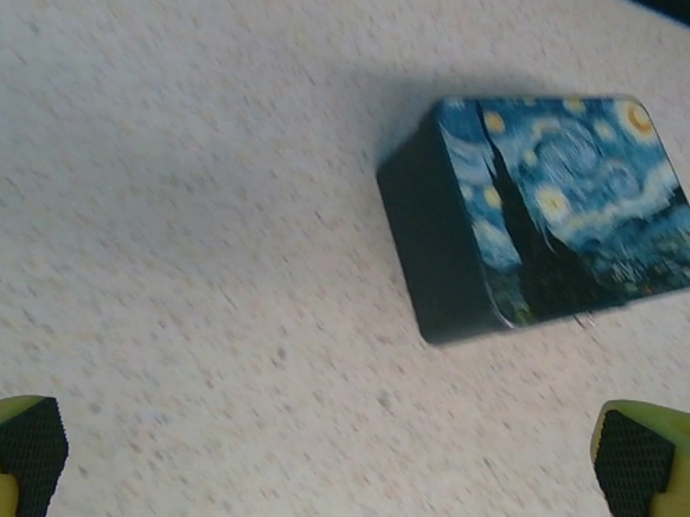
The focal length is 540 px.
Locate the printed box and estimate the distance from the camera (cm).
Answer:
[568,209], 30.4 cm

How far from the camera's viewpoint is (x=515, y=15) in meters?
0.465

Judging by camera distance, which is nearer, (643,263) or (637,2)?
(643,263)

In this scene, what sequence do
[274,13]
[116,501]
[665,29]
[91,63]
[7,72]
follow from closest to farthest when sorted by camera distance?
[116,501], [7,72], [91,63], [274,13], [665,29]

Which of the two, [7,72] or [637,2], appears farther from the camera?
[637,2]

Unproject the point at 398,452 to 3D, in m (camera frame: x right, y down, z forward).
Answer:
(0.029, 0.105, 0.302)

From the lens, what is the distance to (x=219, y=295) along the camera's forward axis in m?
0.290

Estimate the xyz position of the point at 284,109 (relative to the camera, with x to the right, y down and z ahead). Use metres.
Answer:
(-0.039, -0.096, 0.343)

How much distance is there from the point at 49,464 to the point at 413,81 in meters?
0.360

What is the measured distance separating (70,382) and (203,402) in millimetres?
63

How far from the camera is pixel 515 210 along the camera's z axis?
0.289m

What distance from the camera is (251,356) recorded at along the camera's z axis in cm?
28.7

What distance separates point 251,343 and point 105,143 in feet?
0.449

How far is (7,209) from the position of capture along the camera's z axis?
0.261 metres

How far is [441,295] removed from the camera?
0.303 meters

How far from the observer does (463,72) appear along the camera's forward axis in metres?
0.417

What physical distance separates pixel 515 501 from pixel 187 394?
7.74 inches

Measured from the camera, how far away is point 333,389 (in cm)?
29.9
